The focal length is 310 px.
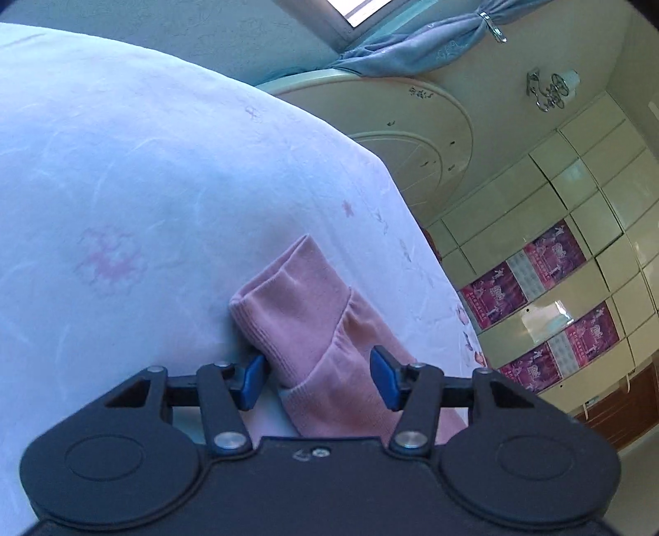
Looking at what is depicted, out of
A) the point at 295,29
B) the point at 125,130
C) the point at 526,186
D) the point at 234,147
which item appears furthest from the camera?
the point at 526,186

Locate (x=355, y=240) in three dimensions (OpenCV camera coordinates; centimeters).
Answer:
(2.9, -3.5, 26.8)

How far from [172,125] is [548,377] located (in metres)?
2.808

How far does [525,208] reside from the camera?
197.5 centimetres

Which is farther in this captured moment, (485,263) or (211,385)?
(485,263)

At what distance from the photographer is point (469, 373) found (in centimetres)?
39.1

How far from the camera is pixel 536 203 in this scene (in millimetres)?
1918

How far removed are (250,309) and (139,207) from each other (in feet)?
0.217

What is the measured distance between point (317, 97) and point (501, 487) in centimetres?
74.5

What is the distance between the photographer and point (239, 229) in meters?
0.157

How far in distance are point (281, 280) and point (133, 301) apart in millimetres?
75

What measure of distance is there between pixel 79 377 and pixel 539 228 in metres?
2.599

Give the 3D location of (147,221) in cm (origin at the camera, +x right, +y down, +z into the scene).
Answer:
(-7.3, -2.5, 11.2)

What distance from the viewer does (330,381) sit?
14.0cm

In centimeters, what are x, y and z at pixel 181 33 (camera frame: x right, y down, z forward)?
(-26.4, -46.4, 39.1)

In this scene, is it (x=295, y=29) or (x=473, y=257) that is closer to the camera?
(x=295, y=29)

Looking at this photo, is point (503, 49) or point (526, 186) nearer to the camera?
point (503, 49)

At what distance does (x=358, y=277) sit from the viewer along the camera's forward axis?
0.805 feet

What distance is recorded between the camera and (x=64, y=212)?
8.1 centimetres

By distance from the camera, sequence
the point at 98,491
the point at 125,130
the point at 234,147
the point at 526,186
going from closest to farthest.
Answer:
the point at 98,491, the point at 125,130, the point at 234,147, the point at 526,186

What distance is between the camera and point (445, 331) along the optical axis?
1.257 feet

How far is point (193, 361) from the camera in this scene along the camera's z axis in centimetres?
11.0

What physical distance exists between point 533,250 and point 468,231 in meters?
0.572
